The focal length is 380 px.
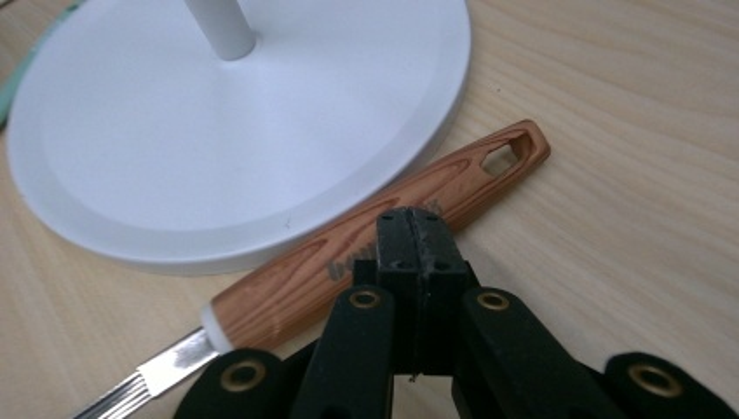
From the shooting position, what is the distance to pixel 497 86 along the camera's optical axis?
0.16 m

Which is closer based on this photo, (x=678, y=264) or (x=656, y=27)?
(x=678, y=264)

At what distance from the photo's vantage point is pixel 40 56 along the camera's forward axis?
7.40 inches

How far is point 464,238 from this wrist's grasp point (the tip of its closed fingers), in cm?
2.9

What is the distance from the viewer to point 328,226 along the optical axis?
0.383 ft

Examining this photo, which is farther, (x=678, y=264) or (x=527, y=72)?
(x=527, y=72)

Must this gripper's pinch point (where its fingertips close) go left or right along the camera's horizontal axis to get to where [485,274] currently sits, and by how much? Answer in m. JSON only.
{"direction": "right", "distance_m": 0.029}

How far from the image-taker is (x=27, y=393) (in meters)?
0.12

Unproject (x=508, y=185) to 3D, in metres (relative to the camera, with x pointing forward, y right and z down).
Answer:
(0.128, 0.047, -0.008)

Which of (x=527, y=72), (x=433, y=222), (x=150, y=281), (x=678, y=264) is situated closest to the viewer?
(x=433, y=222)

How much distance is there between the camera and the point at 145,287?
0.14 metres

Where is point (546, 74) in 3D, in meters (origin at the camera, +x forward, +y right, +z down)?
(0.156, 0.073, -0.056)

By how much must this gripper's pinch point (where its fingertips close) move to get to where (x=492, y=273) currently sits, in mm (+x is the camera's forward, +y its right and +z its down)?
(10, 31, 14)

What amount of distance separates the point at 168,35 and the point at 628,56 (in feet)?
0.68

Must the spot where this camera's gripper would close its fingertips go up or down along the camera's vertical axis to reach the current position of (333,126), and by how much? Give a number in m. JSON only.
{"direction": "up", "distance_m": 0.038}

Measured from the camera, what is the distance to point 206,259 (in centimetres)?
12.6

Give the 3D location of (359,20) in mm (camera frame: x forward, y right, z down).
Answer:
(171, -4, -85)

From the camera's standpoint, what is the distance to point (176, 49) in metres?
0.18

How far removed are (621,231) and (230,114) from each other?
0.15 metres

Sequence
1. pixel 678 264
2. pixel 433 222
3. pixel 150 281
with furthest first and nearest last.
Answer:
1. pixel 150 281
2. pixel 678 264
3. pixel 433 222

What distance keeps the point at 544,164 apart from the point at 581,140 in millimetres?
18

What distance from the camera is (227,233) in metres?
0.13

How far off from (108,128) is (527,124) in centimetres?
17.0

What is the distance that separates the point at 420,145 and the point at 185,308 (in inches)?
3.91

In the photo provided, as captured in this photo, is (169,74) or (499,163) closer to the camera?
(499,163)

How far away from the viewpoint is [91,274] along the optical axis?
0.463ft

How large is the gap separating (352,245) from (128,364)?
0.09 m
